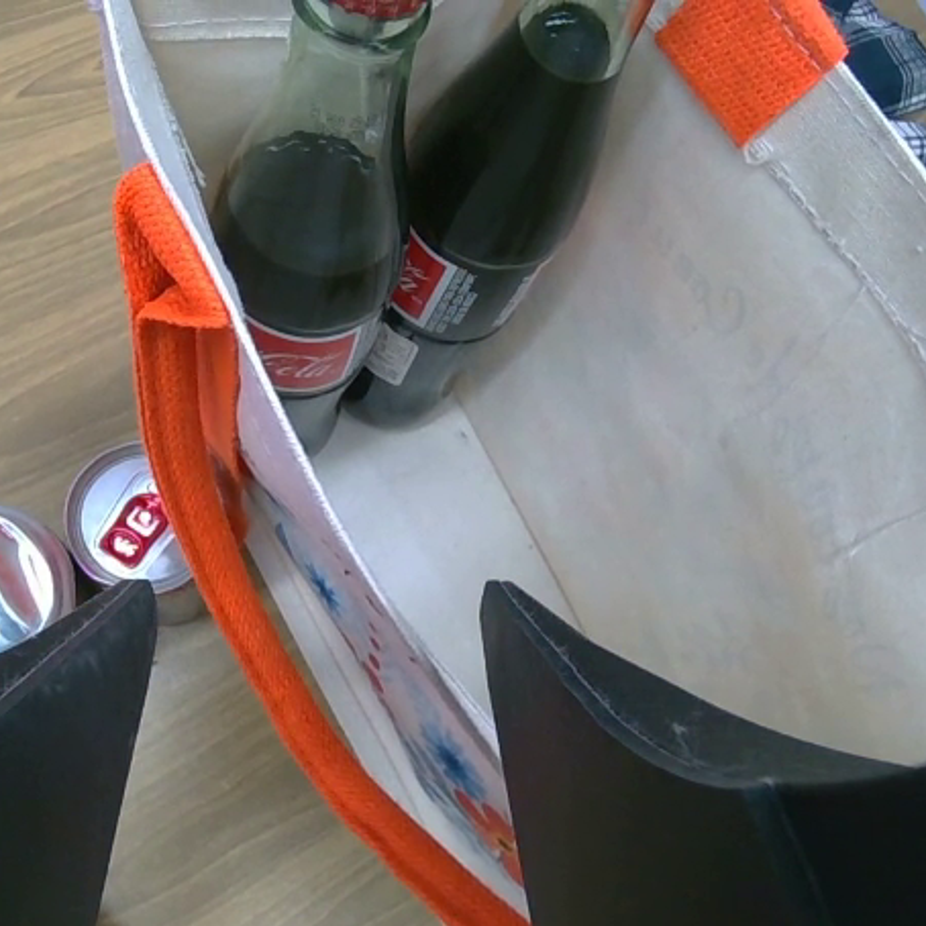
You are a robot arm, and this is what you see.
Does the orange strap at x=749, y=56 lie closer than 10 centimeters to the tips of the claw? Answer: nope
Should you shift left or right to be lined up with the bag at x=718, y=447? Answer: Right, no doubt.
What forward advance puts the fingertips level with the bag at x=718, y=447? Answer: Approx. 10.8 centimeters.
